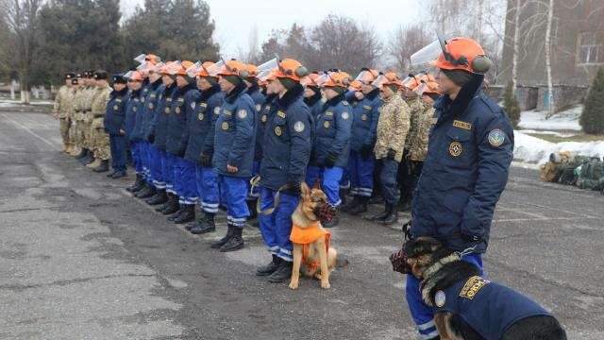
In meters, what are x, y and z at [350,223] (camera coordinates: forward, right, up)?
(8.58, 0.79, -0.86)

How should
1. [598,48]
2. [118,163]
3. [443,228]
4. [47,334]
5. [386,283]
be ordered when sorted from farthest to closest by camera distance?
1. [598,48]
2. [118,163]
3. [386,283]
4. [47,334]
5. [443,228]

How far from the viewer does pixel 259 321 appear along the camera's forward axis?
454 centimetres

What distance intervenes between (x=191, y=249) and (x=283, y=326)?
8.34 ft

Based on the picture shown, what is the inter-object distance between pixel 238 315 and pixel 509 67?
3739cm

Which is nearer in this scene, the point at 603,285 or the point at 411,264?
the point at 411,264

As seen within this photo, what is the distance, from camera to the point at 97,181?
37.0 feet

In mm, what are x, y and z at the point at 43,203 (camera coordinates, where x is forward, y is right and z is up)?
(8820, -4303, -559)

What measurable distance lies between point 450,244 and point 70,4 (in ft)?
128

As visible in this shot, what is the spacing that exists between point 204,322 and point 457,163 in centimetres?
250

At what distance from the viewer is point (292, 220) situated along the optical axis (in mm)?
5535

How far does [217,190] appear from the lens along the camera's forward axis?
7.33 m

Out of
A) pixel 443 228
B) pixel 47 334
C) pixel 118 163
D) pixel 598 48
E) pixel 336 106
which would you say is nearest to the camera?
pixel 443 228

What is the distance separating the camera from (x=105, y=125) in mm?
11320

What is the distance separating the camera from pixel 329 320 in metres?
4.63

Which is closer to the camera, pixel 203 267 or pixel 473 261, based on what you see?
pixel 473 261

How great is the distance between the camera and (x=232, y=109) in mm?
6449

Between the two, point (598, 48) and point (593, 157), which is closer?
point (593, 157)

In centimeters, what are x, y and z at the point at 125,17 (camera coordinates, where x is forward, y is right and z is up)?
(4784, -1600, 1378)

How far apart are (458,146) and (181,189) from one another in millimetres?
5401

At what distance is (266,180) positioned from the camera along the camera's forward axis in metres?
5.75

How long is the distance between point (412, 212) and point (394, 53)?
5012 centimetres

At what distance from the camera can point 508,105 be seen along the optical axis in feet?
85.6
